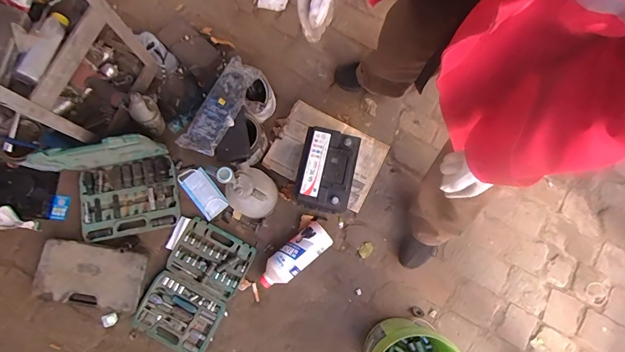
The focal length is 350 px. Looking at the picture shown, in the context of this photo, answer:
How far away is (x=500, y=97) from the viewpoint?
45.3 centimetres

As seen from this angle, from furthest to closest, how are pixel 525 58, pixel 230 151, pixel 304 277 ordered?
1. pixel 304 277
2. pixel 230 151
3. pixel 525 58

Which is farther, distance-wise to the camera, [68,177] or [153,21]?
[153,21]

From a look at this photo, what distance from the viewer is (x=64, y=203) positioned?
110.7 cm

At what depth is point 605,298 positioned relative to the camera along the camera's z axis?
1.113 meters

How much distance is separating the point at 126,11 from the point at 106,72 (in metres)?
0.307

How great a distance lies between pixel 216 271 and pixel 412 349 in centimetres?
64.3

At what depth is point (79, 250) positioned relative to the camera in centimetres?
104.7

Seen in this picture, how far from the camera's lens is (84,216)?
109.2 centimetres

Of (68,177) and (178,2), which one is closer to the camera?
(68,177)

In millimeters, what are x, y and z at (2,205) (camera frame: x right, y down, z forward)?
(-917, 88, 1031)

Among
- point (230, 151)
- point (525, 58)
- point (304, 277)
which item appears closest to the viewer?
point (525, 58)

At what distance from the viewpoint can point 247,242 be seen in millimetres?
1129

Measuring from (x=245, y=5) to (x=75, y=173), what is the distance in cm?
83.8

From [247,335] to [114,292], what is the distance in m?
0.414

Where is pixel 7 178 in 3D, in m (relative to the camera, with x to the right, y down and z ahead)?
(-0.948, 0.006, 1.086)

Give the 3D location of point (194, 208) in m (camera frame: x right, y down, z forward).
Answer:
(-0.387, 0.107, 1.142)

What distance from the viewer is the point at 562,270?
1129mm

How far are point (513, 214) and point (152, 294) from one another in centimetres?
120.4

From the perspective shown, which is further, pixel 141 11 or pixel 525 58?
pixel 141 11

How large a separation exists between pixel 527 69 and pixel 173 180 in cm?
102.6

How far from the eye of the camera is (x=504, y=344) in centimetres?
109.5

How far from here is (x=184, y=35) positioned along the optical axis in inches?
48.64
